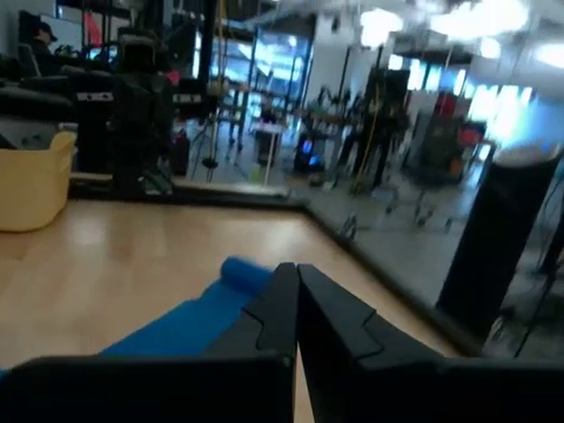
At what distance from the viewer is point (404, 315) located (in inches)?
19.41

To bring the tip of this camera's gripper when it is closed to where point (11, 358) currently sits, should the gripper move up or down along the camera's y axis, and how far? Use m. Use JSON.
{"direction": "down", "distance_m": 0.102}

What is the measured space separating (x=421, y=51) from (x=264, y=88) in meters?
1.99

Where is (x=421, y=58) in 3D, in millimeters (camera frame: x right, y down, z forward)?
(1703, -1884, 4762)

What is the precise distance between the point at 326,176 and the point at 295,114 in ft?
3.13

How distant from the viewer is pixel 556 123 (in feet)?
13.25

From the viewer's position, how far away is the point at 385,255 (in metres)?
2.96

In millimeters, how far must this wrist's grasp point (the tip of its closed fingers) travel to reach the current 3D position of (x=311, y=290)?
24

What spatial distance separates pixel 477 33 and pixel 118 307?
5233 mm

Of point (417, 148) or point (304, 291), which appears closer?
point (304, 291)

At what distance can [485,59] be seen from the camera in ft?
14.67

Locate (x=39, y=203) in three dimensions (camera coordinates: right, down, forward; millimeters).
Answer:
(-334, -11, 502)

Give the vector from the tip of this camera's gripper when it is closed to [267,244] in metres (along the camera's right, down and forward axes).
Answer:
(-0.029, 0.036, 0.512)

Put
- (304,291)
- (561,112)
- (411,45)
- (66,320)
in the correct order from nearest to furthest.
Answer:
(304,291), (66,320), (561,112), (411,45)

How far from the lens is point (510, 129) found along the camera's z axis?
14.027 feet

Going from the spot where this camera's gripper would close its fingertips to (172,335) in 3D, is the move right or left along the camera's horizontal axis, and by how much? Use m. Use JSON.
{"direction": "left", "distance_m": 0.111}

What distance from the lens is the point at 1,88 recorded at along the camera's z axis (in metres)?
0.98

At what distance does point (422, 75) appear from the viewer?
15.720 ft

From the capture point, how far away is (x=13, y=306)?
358mm

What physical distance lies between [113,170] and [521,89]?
15.870 ft

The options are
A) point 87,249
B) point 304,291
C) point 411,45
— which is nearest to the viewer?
point 304,291

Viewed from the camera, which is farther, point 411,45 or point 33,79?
point 411,45

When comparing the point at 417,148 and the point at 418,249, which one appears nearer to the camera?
the point at 418,249

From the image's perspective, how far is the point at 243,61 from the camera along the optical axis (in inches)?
195.72

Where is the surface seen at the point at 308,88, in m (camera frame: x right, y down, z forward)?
(0.354, -1.679, 5.240)

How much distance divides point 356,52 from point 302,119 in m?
1.10

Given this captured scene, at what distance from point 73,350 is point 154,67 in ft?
1.32
